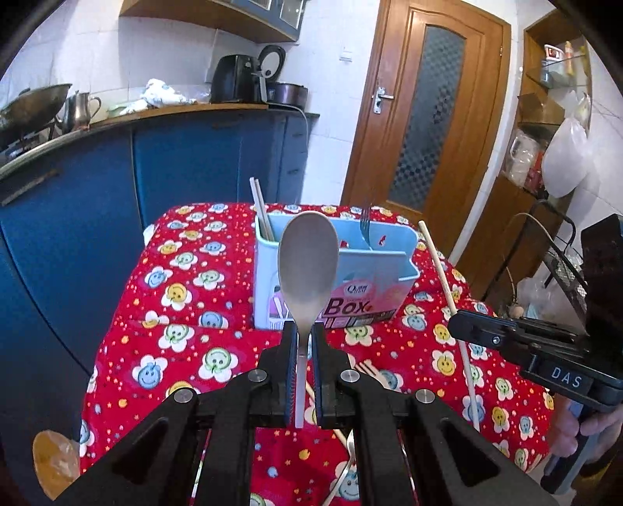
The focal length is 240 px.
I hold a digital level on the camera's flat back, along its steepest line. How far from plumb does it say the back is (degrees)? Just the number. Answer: 34
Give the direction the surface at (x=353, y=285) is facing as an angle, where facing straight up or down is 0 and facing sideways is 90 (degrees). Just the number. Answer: 86
